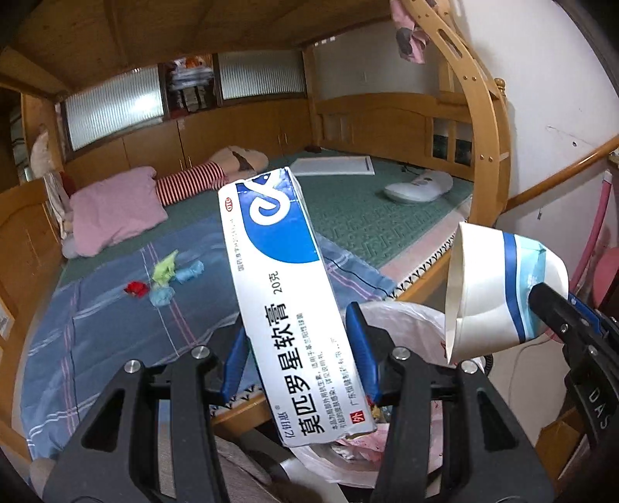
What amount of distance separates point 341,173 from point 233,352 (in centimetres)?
120.6

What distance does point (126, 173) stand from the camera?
98.3 centimetres

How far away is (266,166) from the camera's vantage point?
1.39 m

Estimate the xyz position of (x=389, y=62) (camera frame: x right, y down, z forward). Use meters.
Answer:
(0.552, -1.146, 1.052)

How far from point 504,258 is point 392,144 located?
141.2 cm

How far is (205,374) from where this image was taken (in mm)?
65

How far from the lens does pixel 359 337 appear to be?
80 millimetres

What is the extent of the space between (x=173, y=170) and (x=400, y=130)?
1453mm

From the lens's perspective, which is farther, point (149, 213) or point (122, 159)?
point (122, 159)

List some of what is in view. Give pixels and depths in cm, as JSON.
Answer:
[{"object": "white-and-blue ointment box", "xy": [286, 294], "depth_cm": 8.3}]

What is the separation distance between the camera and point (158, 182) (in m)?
1.08

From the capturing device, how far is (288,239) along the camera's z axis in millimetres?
90

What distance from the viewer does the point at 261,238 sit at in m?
0.09

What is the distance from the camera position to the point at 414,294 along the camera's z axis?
0.50 metres

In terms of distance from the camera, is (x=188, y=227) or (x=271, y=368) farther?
(x=188, y=227)

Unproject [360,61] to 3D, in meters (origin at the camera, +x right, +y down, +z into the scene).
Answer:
(0.409, -1.274, 1.209)

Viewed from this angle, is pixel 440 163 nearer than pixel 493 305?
No

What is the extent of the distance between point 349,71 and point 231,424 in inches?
75.32
